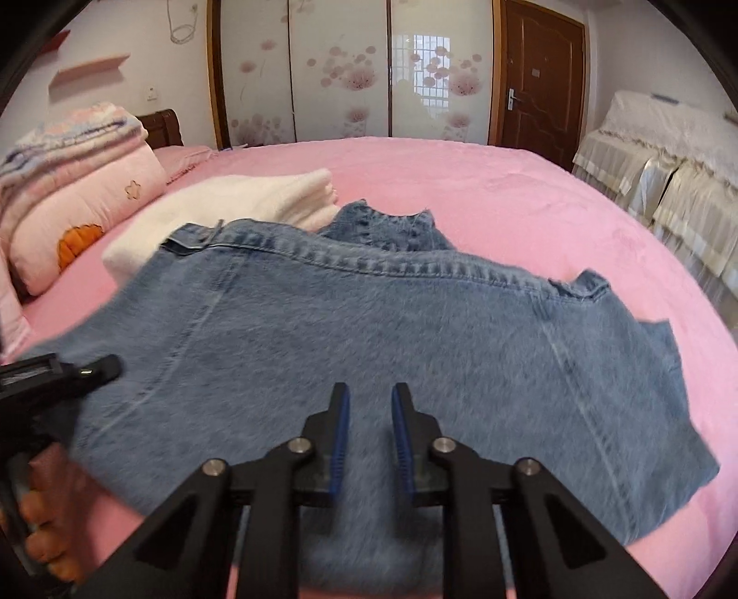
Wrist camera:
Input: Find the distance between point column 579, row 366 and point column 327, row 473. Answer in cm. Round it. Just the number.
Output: 22
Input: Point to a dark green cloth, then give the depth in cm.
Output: Dark green cloth not visible
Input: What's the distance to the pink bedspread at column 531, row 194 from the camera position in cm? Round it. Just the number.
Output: 52
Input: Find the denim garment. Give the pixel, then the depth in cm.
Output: column 369, row 332, 21 cm
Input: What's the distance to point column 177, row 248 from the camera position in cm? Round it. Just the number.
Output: 24
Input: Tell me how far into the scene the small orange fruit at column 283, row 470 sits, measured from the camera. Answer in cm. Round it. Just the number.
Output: Small orange fruit not found
